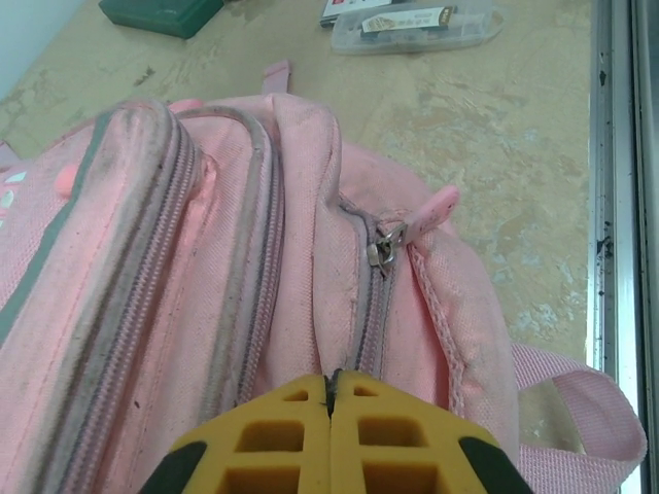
- the strap seen at (x=578, y=401) depth along approach from the fingertips: 4.7 centimeters
- required lateral move for the strap seen at (x=578, y=401): right
- wrist cam up-down from the gripper axis to the strap seen at (x=578, y=401): 5.2 centimeters down
